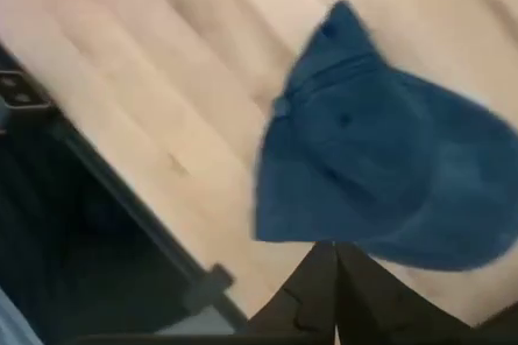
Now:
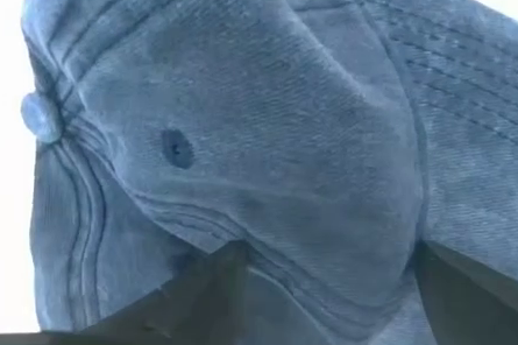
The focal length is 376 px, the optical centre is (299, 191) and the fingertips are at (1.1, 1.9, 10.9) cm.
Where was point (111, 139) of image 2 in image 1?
[317, 114]
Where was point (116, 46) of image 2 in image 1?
[336, 83]
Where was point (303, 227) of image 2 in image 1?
[383, 157]
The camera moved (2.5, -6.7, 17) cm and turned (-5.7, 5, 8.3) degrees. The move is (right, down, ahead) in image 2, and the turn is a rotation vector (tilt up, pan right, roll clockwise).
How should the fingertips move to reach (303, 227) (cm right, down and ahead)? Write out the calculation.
Match in image 1: (383, 157)
Lens distortion: small
Without the rotation = (383, 157) rotated by (5.7, -5, -8.3) degrees = (342, 110)
Parallax in y = 110 - 227 = -117 px
Pixels from centre = 110 - 191 = -81 px
Depth = (focal length * move down - pixels from centre * move ahead) / parallax = (376 * (-6.7) - (-81) * 17) / (-117) = (-2519.2 - (-1377)) / (-117) = -1142.2 / (-117) = 9.8 cm
Right of the camera = (x - centre x) * depth / focal length = (303 - 299) * 9.8 / 376 = 0.1 cm
Down from the camera = (y - centre y) * depth / focal length = (227 - 191) * 9.8 / 376 = 0.9 cm
Offset = (right, down, depth) - fingertips = (0.1, 0.9, 9.8) - (1.1, 1.9, 10.9) = (-1.0, -1.0, -1.1) cm
Between the fingers? maybe
